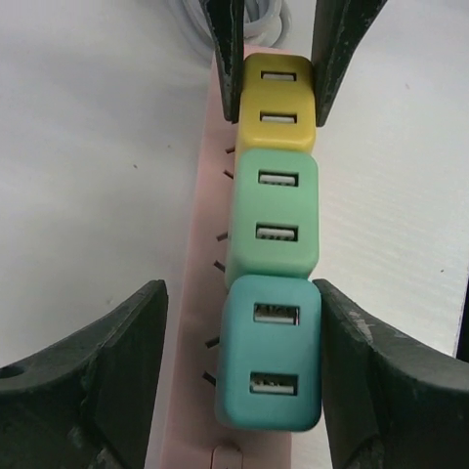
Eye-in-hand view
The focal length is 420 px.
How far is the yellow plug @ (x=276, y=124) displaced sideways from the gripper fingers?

1.3 centimeters right, approximately.

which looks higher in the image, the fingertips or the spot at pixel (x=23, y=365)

The fingertips are higher in the image.

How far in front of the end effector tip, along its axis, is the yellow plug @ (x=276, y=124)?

3.5 centimeters more.

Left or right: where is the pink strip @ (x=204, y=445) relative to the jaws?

For the pink strip @ (x=204, y=445), it's left.

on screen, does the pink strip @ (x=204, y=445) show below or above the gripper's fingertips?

The pink strip @ (x=204, y=445) appears below the gripper's fingertips in the 2D image.

